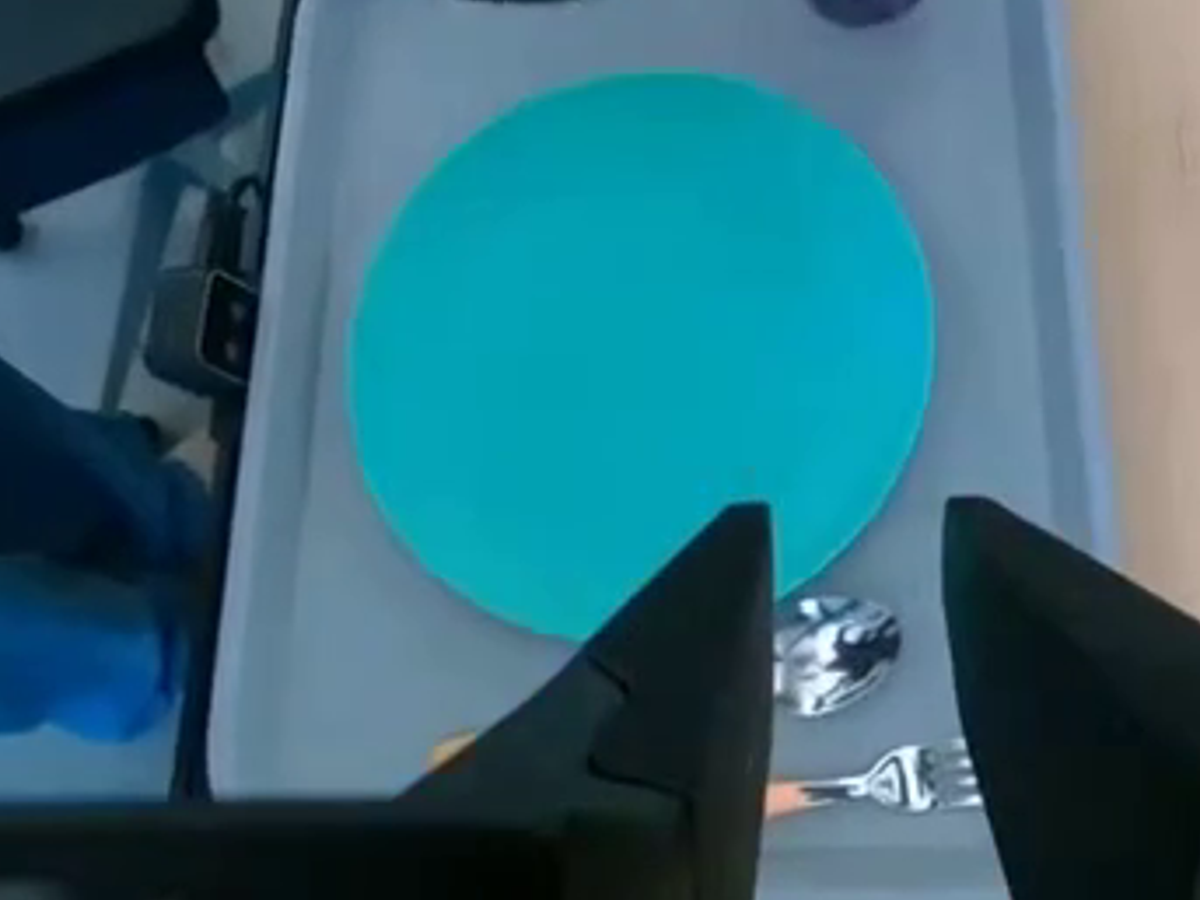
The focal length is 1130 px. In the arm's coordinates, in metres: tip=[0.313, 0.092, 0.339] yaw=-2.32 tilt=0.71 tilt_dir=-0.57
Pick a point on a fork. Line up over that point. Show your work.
Fork: pixel (914, 782)
Where the gripper would land: (919, 714)
Gap right in the image ≈ -0.004 m
Gap up in the image ≈ -0.025 m
Image right, in the arm's axes = (cos(yaw), sin(yaw)) = (cos(-2.32), sin(-2.32)) = (-0.681, -0.732)
Image up, in the arm's axes = (-sin(yaw), cos(yaw)) = (0.732, -0.681)
Move = gap right × image right + gap up × image up = -0.004 × (-0.681, -0.732) + (-0.025) × (0.732, -0.681) = (-0.016, 0.020) m
New position = tip + move = (0.313, 0.092) + (-0.016, 0.020) = (0.297, 0.112) m
Length of the move = √((-0.016)² + 0.020²) = 0.026 m
Lined up to begin with (within 0.02 m)? 0.026 ≥ 0.02, so no
